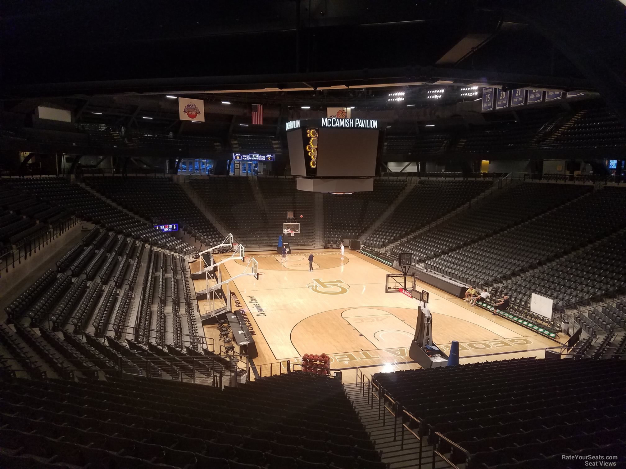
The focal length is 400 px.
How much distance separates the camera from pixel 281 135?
37.1m

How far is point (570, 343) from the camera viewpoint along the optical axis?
42.9 feet

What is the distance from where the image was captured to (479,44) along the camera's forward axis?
18.8 ft

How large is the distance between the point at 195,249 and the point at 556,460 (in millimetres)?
26054

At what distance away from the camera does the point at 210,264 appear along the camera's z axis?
21.8 m

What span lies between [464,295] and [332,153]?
40.6 feet

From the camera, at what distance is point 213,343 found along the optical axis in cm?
1312

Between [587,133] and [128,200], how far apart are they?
3036cm

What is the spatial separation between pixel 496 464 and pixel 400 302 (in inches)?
591

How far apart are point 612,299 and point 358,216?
21052 millimetres

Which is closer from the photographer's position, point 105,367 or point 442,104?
point 105,367

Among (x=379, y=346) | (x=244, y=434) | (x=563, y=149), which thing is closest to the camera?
(x=244, y=434)

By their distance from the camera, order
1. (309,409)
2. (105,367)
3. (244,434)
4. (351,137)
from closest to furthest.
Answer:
(244,434)
(309,409)
(105,367)
(351,137)

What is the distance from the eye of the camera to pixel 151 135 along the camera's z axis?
108ft

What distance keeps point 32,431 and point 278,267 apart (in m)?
21.8

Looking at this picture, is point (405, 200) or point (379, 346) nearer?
point (379, 346)

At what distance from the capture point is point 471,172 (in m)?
34.0

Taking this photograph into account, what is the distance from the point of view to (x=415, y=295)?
15.9 metres

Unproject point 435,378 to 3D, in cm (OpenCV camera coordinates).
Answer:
(280, 331, 922)

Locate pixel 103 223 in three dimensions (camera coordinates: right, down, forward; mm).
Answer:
(-12025, -614, 23094)

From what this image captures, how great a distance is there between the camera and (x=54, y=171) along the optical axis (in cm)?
2845

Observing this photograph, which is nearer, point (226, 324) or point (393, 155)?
point (226, 324)

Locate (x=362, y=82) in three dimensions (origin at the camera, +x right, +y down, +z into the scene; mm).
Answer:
(841, -2582, 6844)
